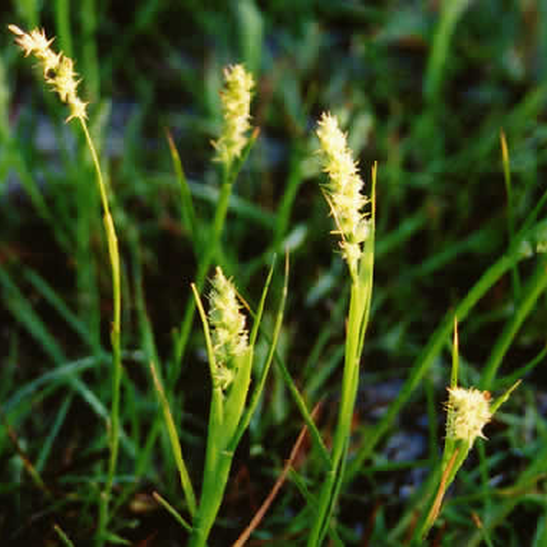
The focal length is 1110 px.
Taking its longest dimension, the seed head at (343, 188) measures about 4.8cm.
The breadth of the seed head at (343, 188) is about 1.2cm.
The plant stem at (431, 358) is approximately 0.5cm in width.
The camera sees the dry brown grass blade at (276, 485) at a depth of 39.6cm.
